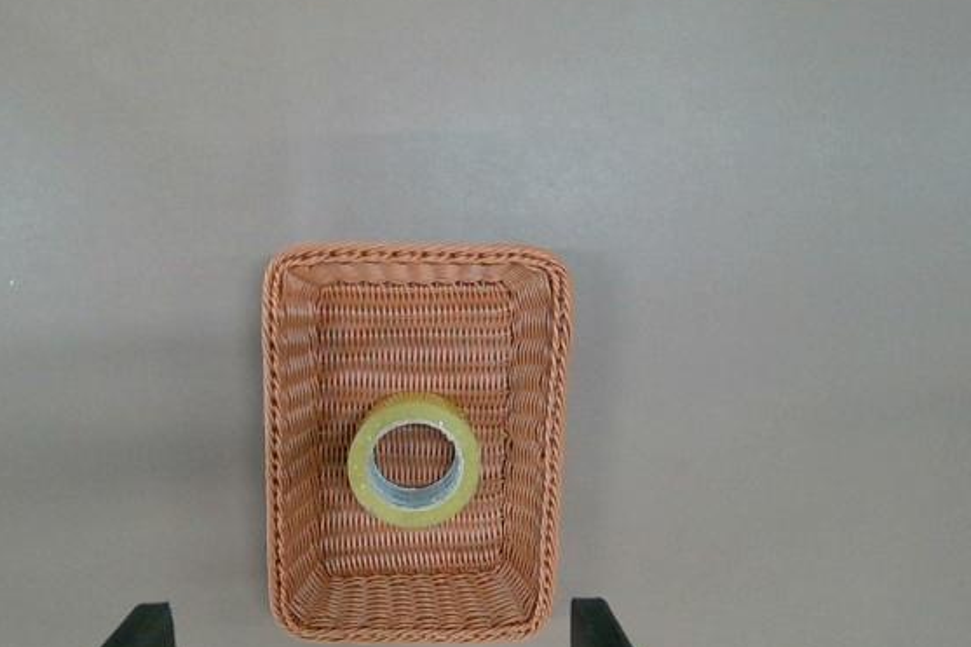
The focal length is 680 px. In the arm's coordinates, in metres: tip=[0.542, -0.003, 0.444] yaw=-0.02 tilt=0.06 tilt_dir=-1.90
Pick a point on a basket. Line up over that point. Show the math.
Basket: at (281, 433)
Spot straight below the gripper: (408, 351)
Gap right in the picture ≈ -0.106 m
Gap up in the picture ≈ -0.061 m
Picture right, in the arm's axes = (cos(yaw), sin(yaw)) = (cos(-0.02), sin(-0.02)) = (1.000, -0.020)
Picture up, in the arm's axes = (-sin(yaw), cos(yaw)) = (0.020, 1.000)
Move = gap right · picture right + gap up · picture up = -0.106 · (1.000, -0.020) + (-0.061) · (0.020, 1.000) = (-0.107, -0.059) m
Target = tip + move = (0.542, -0.003) + (-0.107, -0.059) = (0.435, -0.062) m
Length of the move = √((-0.107)² + (-0.059)²) = 0.122 m
Already lined up (within 0.02 m)? 0.122 ≥ 0.02, so no
